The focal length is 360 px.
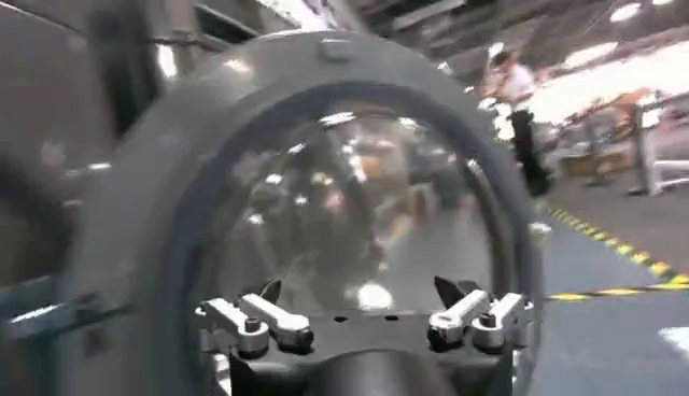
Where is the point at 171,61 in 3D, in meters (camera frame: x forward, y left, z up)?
(0.441, 0.213, 0.171)

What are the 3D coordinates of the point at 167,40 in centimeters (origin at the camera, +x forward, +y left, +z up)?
(44.1, 21.9, 19.8)

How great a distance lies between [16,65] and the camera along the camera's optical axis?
11.70 inches

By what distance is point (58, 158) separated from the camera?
315 mm

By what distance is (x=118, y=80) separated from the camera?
0.404 m

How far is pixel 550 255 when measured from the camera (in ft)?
7.289

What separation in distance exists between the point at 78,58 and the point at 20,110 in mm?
91

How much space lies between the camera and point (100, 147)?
14.06 inches

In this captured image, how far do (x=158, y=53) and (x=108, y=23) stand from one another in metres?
0.058

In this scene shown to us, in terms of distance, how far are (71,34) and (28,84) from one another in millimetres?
83

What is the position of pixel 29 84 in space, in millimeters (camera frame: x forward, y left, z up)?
(303, 268, 98)

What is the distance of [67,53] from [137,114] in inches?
3.41

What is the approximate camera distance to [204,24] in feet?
1.576

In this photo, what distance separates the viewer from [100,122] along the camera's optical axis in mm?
365

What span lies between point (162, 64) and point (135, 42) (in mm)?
36

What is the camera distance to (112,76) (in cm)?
39.9

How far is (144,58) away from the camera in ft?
1.391

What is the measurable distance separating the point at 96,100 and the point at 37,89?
60 mm
